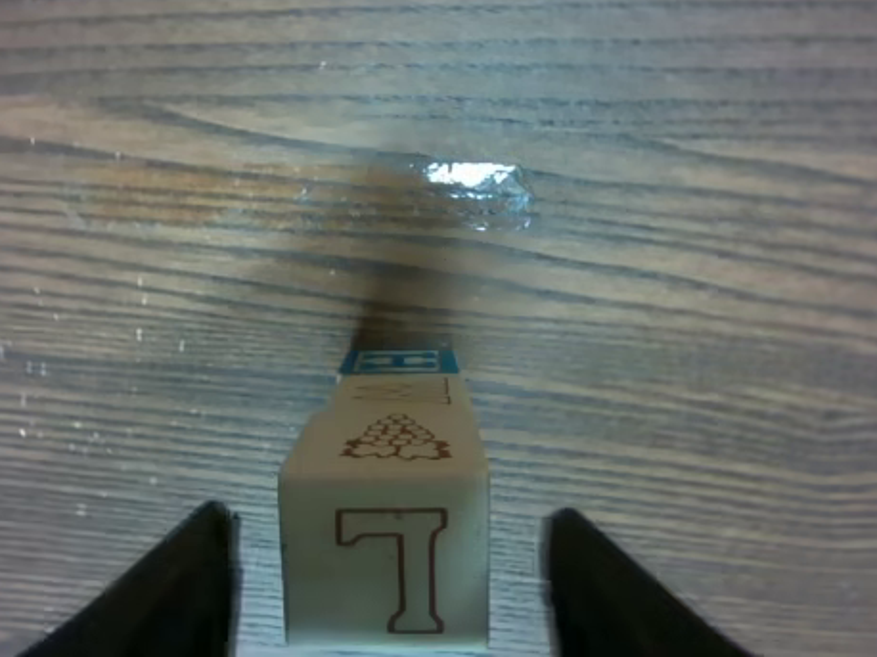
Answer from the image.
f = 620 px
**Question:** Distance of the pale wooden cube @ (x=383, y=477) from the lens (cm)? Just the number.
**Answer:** 9

